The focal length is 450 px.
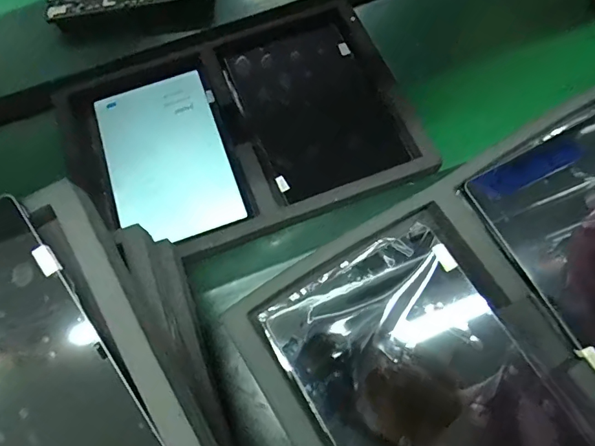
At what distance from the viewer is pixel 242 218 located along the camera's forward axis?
1.759ft

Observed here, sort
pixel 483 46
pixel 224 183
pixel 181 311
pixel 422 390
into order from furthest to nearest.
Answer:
pixel 483 46, pixel 422 390, pixel 224 183, pixel 181 311

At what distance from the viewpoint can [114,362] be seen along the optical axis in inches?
11.74

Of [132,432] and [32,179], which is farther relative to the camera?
[32,179]

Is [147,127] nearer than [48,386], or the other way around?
[48,386]

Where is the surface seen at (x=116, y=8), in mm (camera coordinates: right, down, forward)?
(-287, -341, 702)

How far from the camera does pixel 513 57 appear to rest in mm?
741

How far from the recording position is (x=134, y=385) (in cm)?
29.6

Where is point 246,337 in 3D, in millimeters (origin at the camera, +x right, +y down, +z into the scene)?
(-40, 91, 357)

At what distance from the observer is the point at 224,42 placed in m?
0.630

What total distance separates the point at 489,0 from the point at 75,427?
2.571 ft

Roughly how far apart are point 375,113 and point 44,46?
54.4cm

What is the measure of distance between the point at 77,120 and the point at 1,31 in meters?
0.253

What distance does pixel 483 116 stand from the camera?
902 mm

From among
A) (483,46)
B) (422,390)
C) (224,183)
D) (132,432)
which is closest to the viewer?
(132,432)

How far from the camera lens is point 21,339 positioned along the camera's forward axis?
0.300 m

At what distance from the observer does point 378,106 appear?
581 mm

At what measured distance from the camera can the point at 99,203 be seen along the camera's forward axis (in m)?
0.558

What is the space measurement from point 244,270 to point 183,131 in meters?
0.208

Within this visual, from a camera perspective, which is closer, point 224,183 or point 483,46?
point 224,183

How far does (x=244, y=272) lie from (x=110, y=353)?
0.788 ft

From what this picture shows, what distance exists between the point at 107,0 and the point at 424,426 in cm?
82.9

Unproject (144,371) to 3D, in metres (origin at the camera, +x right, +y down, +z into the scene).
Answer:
(-0.100, 0.097, 0.293)
